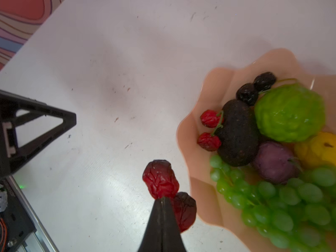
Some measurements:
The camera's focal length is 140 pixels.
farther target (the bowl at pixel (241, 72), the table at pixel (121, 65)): The table
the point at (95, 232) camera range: 10 in
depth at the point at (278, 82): 8 in
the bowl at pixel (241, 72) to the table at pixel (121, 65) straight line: 9 in
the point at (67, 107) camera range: 12 in
